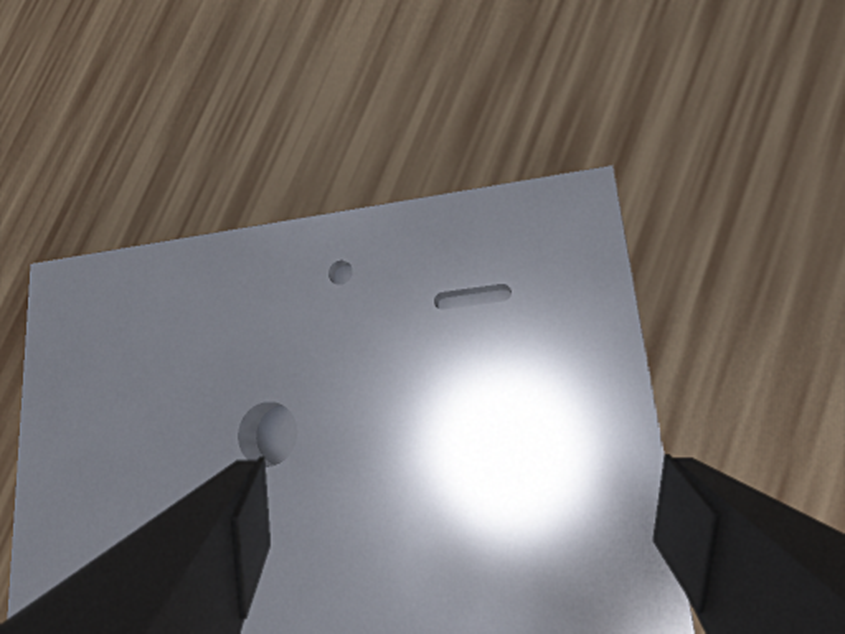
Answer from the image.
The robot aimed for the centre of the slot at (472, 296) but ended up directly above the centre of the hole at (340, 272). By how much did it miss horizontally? ~4 centimeters
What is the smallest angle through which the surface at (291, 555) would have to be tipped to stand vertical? ~90°
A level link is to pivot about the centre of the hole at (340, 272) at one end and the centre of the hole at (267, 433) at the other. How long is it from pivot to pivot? ~5 centimeters
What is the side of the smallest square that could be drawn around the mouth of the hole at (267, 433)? ~2 centimeters
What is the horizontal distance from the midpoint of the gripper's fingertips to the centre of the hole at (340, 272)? ~8 centimeters
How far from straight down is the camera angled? ~17°
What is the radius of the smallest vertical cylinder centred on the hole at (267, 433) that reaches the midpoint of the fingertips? ~7 centimeters
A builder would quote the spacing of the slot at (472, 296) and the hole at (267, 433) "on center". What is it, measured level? ~7 centimeters
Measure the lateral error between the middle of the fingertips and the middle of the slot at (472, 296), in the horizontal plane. ~5 centimeters
